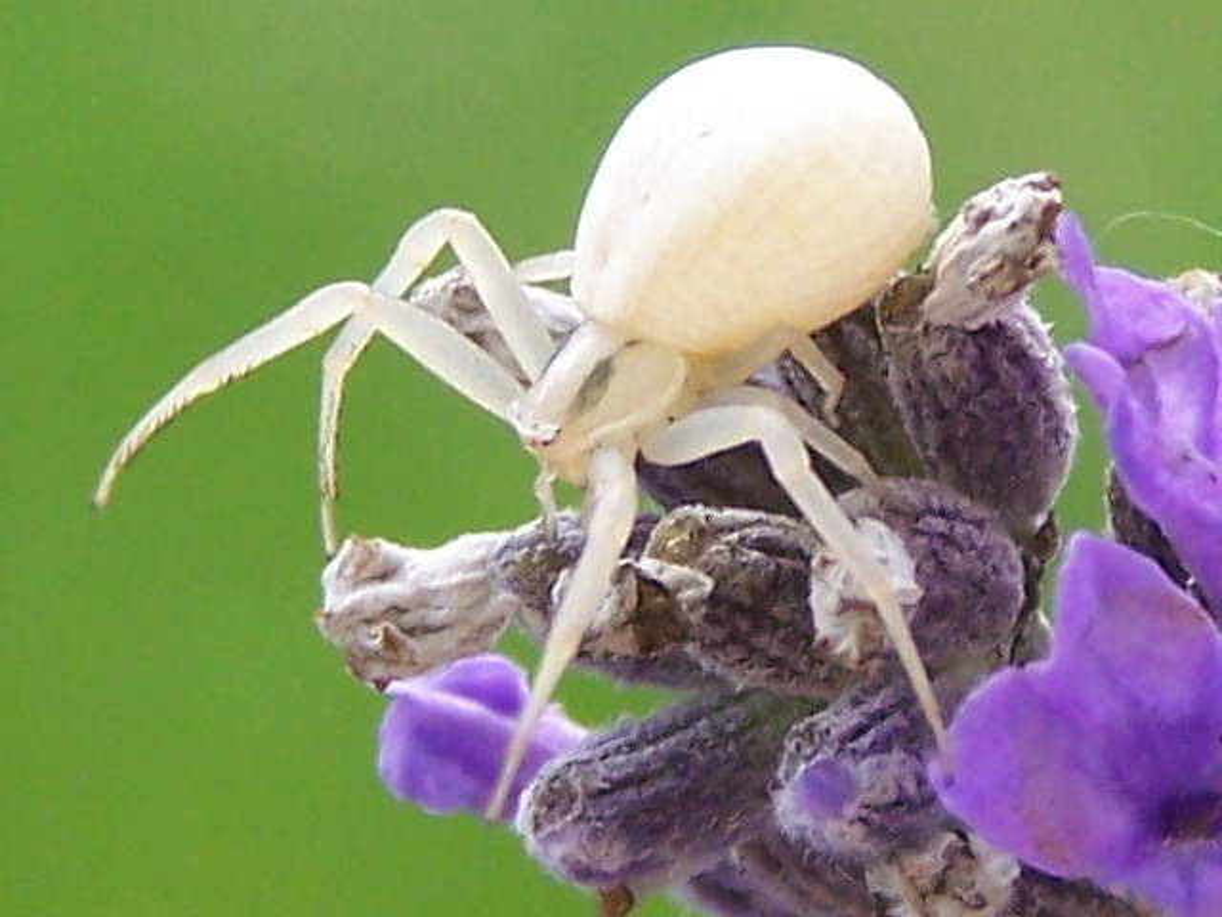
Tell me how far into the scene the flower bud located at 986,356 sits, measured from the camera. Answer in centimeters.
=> Maybe 7.8 cm.
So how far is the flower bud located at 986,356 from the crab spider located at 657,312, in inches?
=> That's roughly 0.2 in.
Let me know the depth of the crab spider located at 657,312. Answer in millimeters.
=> I'd say 79 mm.
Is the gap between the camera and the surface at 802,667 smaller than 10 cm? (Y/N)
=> Y
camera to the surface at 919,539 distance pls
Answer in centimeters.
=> The depth is 7.6 cm.
